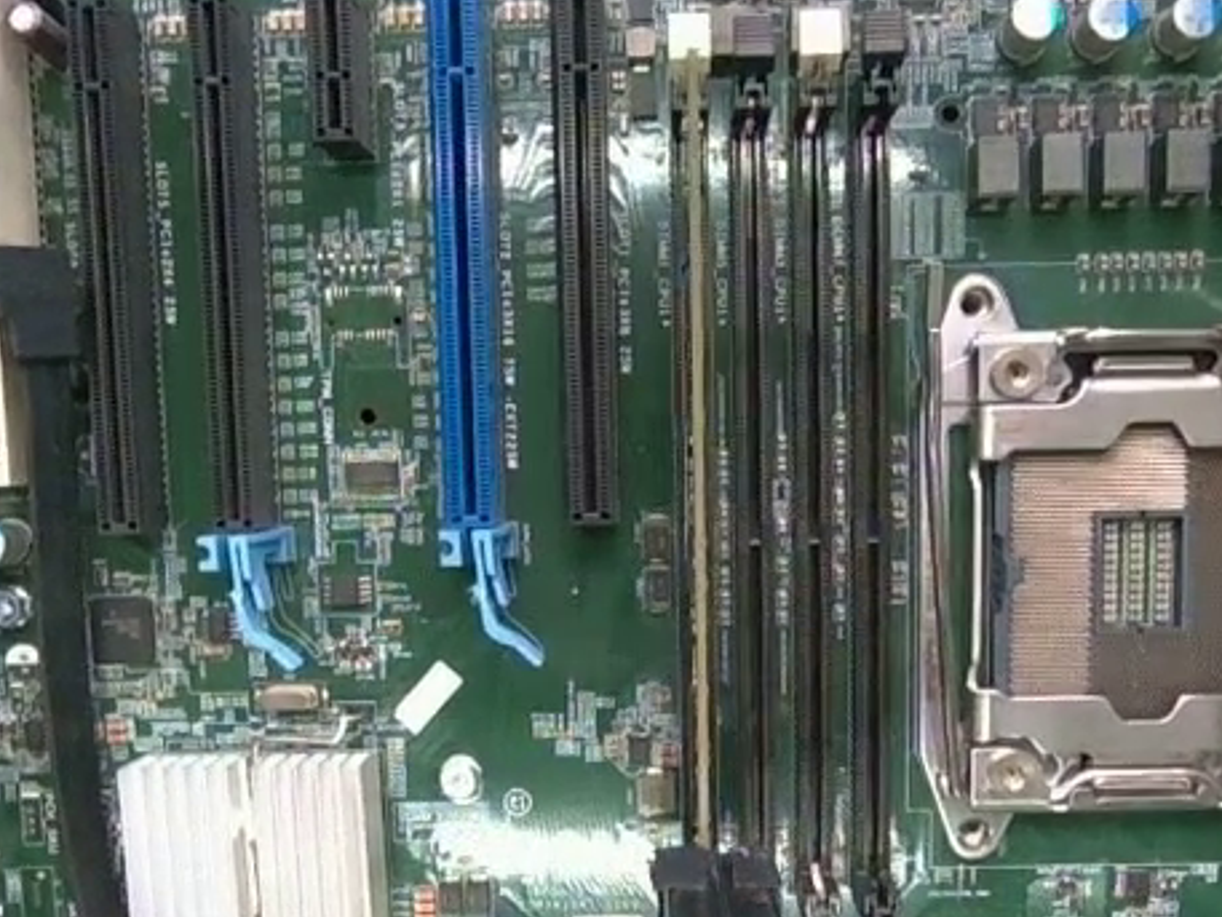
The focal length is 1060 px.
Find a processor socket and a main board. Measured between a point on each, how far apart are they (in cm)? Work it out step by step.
Processor socket: pixel (1140, 490), depth ≈ 18.2 cm
Main board: pixel (669, 343), depth ≈ 18.5 cm
Offset in the image plane ≈ 8.6 cm
Depth offset = 18.5 − 18.2 = 0.3 cm
Total distance = √(offset in the image plane² + depth offset²) = √(8.6² + 0.3²) = 8.6 cm
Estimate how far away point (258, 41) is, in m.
0.183
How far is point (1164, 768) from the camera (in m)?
0.184
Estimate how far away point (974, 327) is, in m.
0.182
